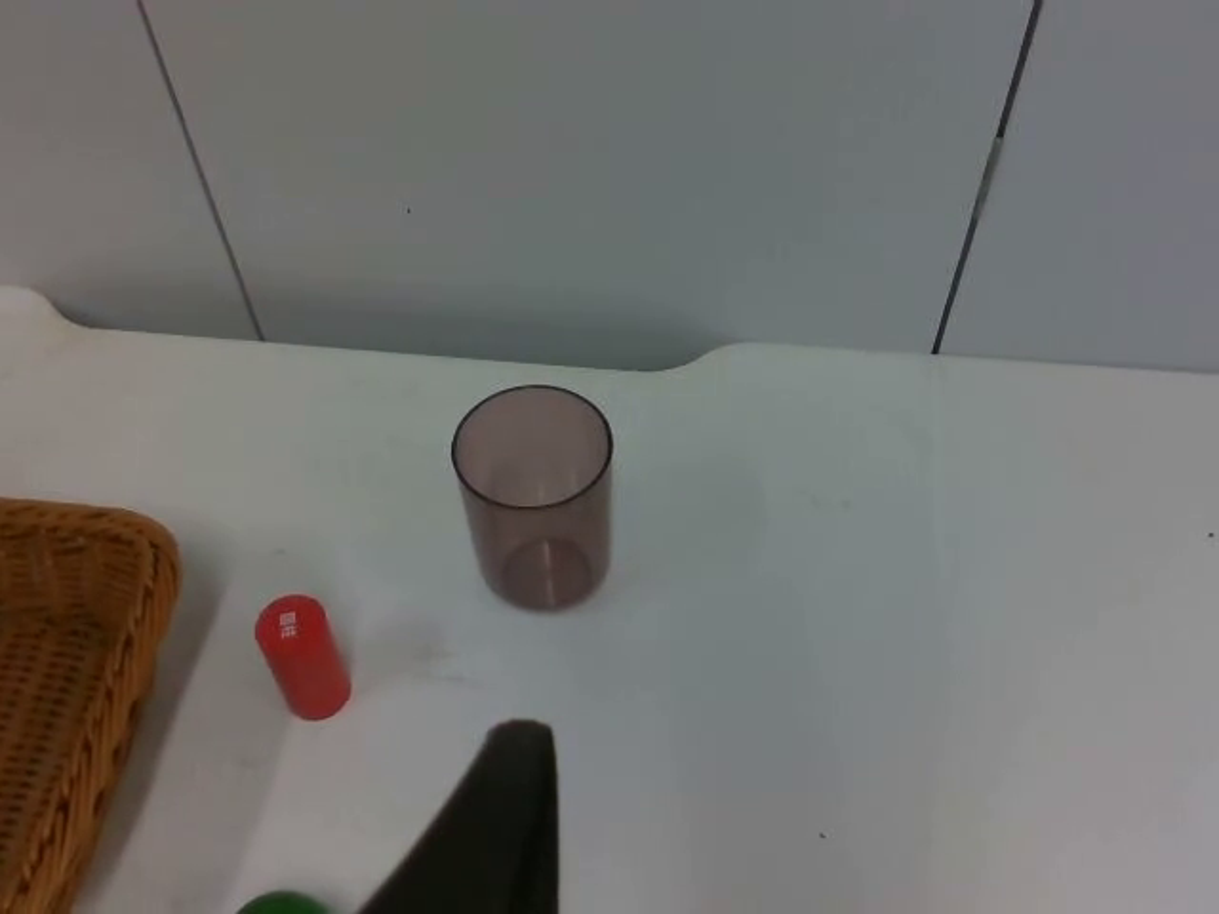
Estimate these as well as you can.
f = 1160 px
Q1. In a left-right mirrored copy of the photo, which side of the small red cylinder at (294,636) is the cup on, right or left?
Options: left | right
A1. left

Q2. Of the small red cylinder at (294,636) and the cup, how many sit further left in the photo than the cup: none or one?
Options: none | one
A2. one

